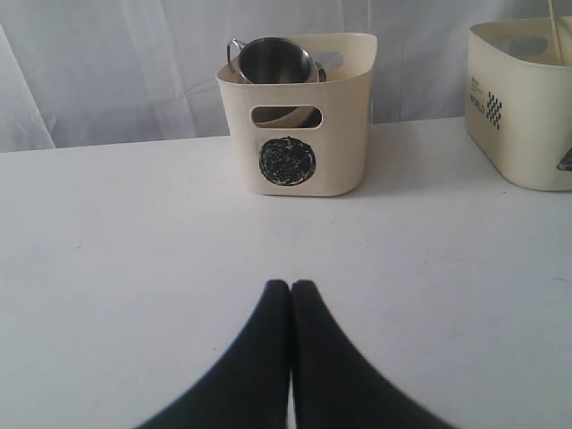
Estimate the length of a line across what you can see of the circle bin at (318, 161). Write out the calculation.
Actual size ~ 15.7 cm
Opposite edges: (226, 114), (367, 114)
Size in the image = 367 - 226 = 141 px
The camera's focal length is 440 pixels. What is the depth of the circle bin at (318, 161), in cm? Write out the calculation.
Distance from the camera = focal length * actual size / size in the image = 440 * 15.7 / 141 = 49.0 cm
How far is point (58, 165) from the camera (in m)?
0.69
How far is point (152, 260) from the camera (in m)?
0.45
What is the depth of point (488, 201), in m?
0.49
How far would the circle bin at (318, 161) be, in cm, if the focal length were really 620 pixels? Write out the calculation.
Distance from the camera = focal length * actual size / size in the image = 620 * 15.7 / 141 = 69.0 cm
